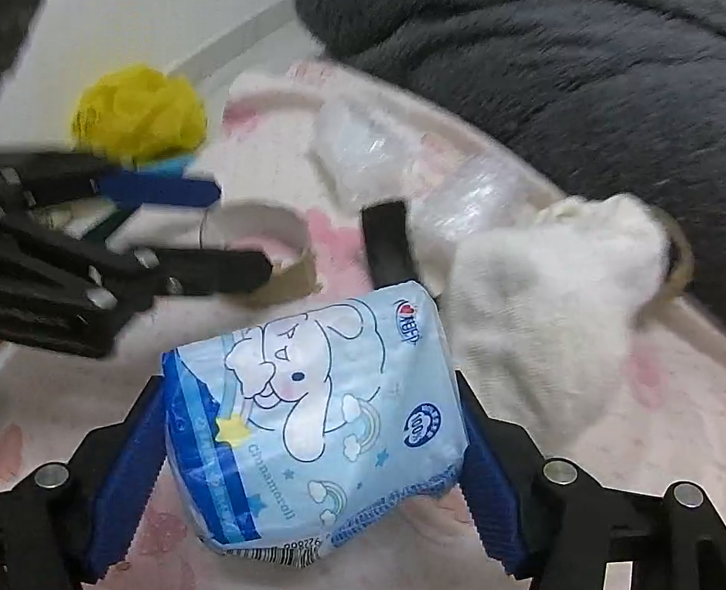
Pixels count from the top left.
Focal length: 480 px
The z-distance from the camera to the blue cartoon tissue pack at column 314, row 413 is 10.1 centimeters.
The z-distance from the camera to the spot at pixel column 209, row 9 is 125.4 centimeters.
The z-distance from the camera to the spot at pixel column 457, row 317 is 15.4 centimeters.
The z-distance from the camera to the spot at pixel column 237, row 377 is 10.3 centimeters.
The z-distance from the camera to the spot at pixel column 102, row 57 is 99.4 centimeters.
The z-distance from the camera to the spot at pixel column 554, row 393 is 12.6 centimeters.
